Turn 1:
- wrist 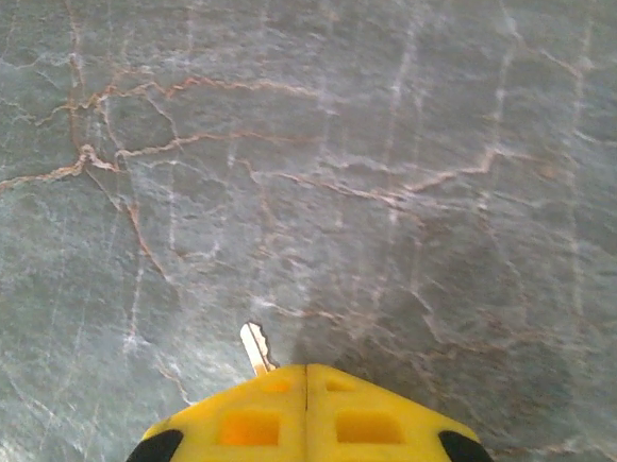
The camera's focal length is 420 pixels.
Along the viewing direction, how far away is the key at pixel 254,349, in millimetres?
100 millimeters
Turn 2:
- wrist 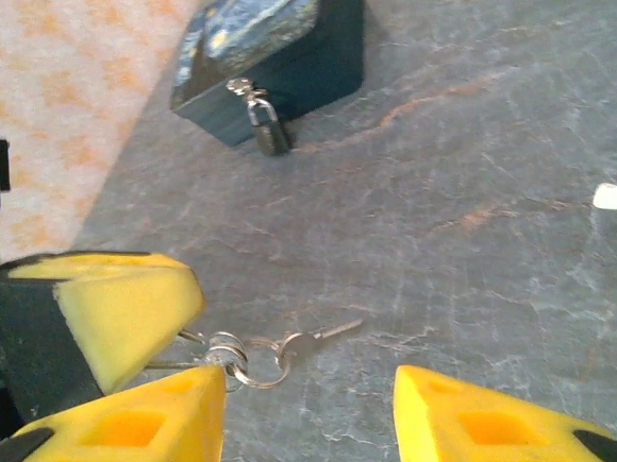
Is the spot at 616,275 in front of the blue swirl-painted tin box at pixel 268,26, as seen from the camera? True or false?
True
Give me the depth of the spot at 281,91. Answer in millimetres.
359 millimeters
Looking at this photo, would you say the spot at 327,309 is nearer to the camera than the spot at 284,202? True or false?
True
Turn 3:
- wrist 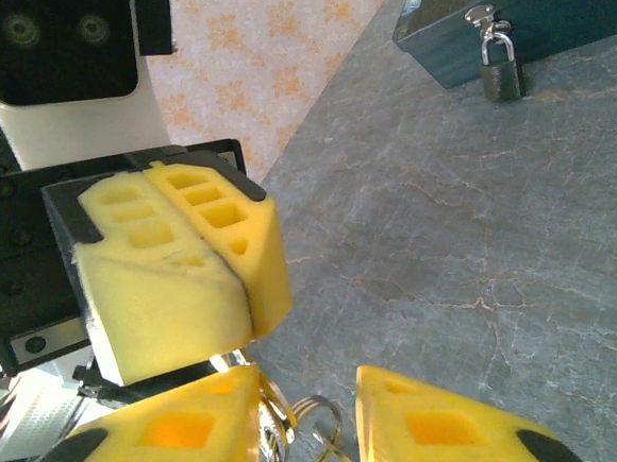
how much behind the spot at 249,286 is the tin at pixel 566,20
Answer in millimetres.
202 millimeters
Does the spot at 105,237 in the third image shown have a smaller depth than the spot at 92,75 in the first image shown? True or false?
True
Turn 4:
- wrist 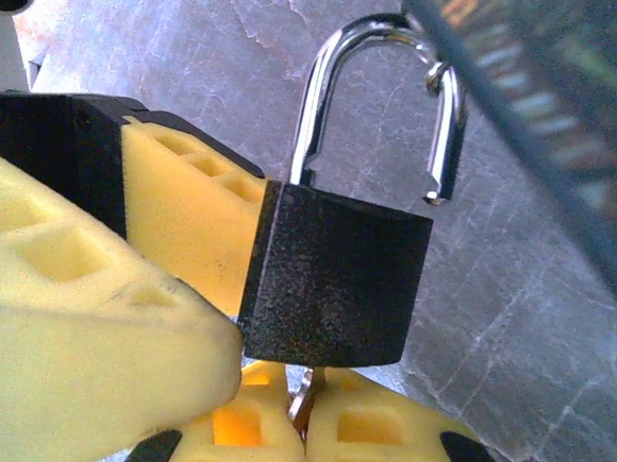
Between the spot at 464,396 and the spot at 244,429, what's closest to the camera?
The spot at 244,429
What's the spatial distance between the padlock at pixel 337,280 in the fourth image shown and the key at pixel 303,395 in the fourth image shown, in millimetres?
24 millimeters
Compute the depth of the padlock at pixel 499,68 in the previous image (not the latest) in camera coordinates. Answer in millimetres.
316 millimeters
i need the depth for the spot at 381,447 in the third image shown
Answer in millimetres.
67 millimeters
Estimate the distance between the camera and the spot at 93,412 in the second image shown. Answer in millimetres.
70 millimeters
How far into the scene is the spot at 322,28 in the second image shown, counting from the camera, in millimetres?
306 millimeters
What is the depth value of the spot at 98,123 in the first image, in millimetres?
116 millimeters
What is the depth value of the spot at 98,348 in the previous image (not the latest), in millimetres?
103 millimeters
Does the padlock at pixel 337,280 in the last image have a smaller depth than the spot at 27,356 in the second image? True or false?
True
